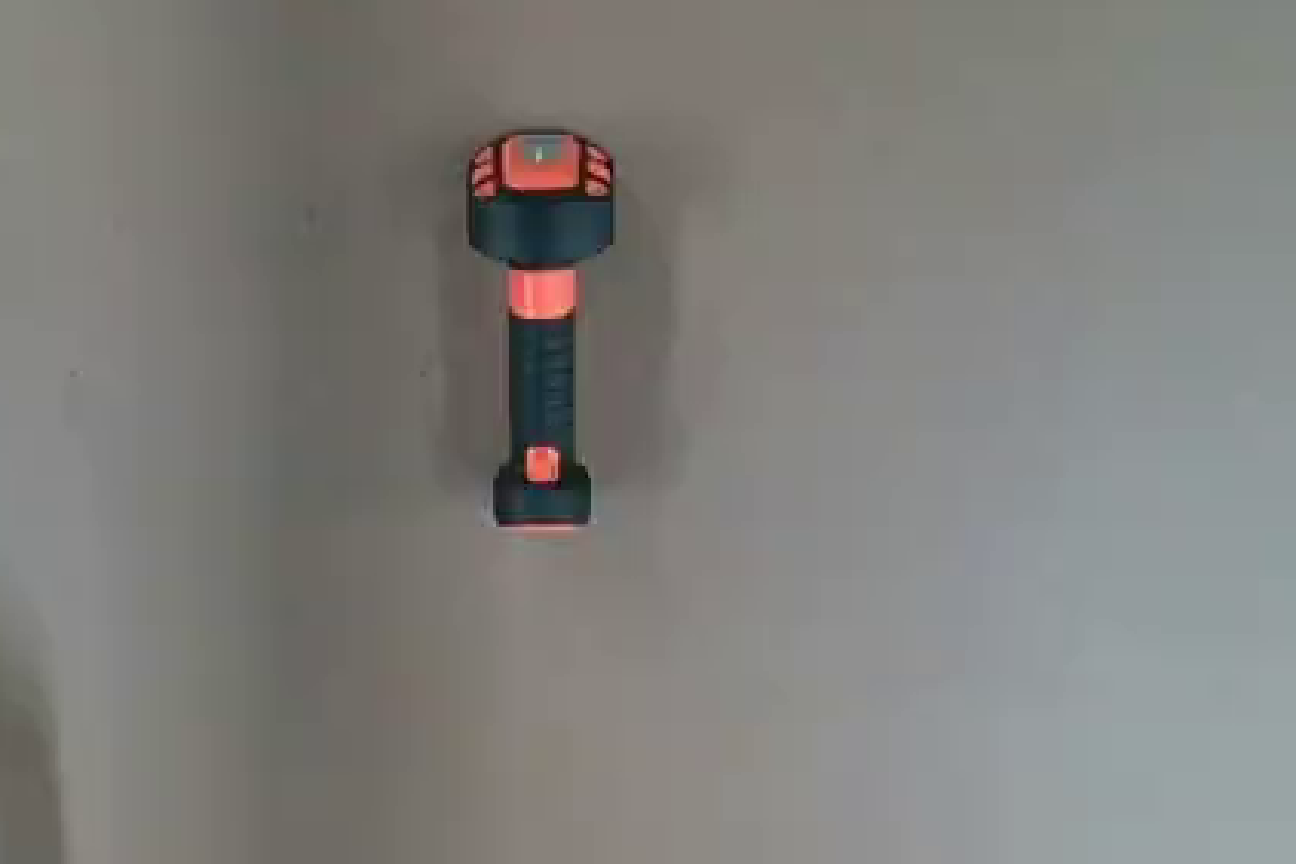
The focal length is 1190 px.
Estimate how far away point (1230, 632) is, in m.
0.622
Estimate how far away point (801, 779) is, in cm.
64.8
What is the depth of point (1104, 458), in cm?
61.2
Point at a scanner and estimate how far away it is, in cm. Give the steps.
Location: (537, 326)
Edges: (539, 130), (539, 525)
Size in pixels = 525 - 130 = 395 px
True size ≈ 19.0 cm
Depth = focal length · true size / size in pixels = 1190 · 19.0 / 395 = 57.2 cm
